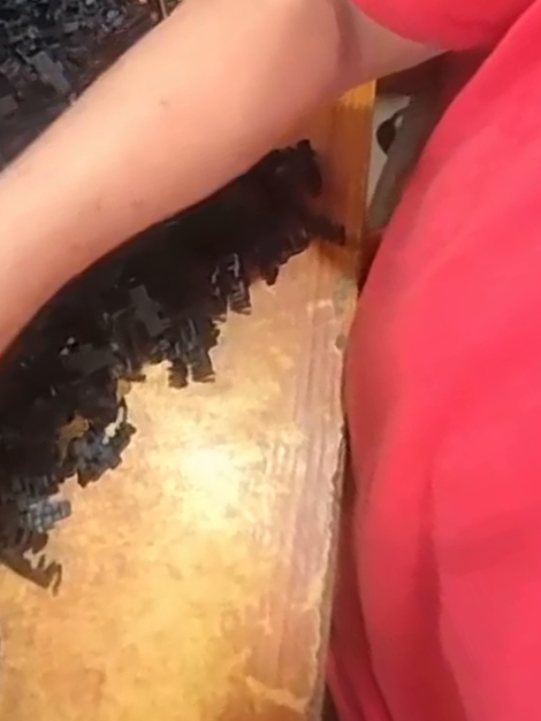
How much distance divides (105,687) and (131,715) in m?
0.016

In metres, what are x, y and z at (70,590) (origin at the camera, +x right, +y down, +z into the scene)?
(-0.091, 0.100, 0.381)

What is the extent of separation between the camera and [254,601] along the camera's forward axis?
0.388m

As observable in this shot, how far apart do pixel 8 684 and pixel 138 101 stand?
0.828 feet

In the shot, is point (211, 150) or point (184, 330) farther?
point (184, 330)

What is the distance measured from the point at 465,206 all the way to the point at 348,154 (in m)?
0.175

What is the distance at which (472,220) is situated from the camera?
29.4 centimetres

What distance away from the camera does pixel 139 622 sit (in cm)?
38.0

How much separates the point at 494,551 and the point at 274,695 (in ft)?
0.450

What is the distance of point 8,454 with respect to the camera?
39.4 cm

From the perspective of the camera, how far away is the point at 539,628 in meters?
0.275

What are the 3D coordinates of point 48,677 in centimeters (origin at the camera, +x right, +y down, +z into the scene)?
(-9.6, 13.3, 37.1)

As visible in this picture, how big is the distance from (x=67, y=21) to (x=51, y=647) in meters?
0.334

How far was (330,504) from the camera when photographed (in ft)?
1.335

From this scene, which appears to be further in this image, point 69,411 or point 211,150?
point 69,411

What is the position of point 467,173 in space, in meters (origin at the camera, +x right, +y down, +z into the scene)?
(0.073, -0.071, 0.306)

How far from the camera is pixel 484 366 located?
0.932 feet

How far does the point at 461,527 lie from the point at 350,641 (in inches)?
5.82

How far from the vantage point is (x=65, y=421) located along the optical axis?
0.402 meters

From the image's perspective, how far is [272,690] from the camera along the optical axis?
1.235 feet
